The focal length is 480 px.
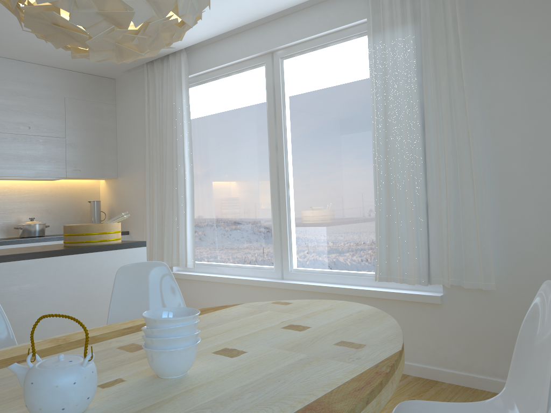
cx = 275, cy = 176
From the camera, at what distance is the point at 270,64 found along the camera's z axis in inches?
160

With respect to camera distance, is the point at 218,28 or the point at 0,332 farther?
the point at 218,28

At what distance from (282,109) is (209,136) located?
3.09ft

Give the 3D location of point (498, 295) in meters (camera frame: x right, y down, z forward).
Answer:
(1.31, 0.70, 2.81)

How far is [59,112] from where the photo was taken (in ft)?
16.3

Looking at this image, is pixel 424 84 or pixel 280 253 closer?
pixel 424 84

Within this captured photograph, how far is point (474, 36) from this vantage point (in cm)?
292

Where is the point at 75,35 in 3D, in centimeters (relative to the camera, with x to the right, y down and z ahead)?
(-52, -37, 124)

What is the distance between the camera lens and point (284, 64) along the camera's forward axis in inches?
158

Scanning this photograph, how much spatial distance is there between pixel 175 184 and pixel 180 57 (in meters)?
1.25

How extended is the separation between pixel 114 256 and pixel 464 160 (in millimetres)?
2304

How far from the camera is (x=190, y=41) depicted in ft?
14.4

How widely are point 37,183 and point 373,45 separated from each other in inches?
152

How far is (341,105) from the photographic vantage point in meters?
3.64

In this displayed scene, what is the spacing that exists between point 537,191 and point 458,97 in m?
0.71

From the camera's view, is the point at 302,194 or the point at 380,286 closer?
the point at 380,286

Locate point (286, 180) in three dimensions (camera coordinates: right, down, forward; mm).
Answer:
(92, 37, 3952)

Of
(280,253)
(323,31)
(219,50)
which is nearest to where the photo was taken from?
(323,31)

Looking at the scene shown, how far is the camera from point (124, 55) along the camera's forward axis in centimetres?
135

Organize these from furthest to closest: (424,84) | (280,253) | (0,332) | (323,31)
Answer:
(280,253) → (323,31) → (424,84) → (0,332)

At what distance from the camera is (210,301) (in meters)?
4.41

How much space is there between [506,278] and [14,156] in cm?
435

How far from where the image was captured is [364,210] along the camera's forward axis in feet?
11.5
